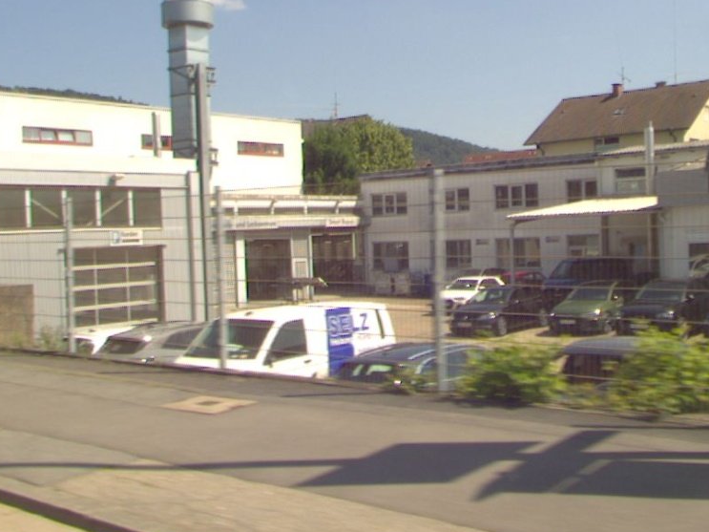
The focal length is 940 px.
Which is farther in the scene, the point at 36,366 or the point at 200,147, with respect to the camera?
the point at 200,147

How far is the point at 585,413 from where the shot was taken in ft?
21.0

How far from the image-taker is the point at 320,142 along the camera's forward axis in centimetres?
6793

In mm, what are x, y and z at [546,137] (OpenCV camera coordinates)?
(15237, -9796, 73295)

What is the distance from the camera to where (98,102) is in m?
54.7

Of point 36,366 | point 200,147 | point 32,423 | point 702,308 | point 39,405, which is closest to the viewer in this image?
point 702,308

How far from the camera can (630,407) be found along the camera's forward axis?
7.31 m

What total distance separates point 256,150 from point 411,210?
17911mm

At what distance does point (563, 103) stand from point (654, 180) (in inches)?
1672

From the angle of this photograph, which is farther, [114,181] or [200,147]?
[200,147]

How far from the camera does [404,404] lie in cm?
701

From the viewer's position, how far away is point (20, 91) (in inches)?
2007

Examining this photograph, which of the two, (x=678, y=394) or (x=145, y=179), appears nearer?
(x=678, y=394)

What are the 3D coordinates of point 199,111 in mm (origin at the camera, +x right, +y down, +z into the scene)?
(-4332, -4223, 26650)

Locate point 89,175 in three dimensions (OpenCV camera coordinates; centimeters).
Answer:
(-661, -220, 2374)

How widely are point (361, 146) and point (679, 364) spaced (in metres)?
72.9

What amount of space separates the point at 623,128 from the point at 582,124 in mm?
4647

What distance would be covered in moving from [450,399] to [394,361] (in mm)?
654

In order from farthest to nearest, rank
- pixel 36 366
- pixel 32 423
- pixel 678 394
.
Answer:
1. pixel 36 366
2. pixel 32 423
3. pixel 678 394

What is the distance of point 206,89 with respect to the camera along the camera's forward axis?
1044 inches

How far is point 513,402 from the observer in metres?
6.83

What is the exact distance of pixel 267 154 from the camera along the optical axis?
6492 cm

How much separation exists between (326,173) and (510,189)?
24.1 metres
